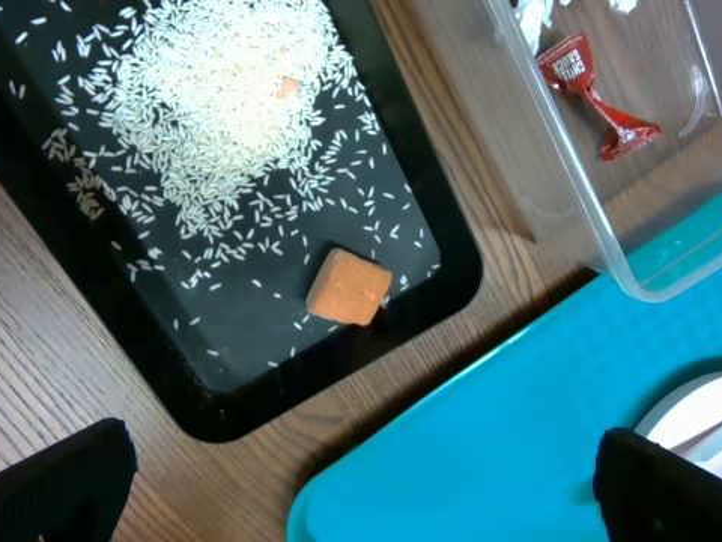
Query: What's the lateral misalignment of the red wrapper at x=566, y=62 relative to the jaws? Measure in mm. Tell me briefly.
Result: Should be 115 mm right.
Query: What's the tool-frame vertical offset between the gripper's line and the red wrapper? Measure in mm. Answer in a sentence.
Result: Moving 58 mm up aligns it.
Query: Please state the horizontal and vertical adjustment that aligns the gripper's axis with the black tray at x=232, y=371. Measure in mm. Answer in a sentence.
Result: Go 80 mm left and 110 mm down.
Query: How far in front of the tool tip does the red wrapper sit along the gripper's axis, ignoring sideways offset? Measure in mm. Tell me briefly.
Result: Around 232 mm forward.
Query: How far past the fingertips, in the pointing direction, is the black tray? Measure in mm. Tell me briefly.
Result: 166 mm or so.
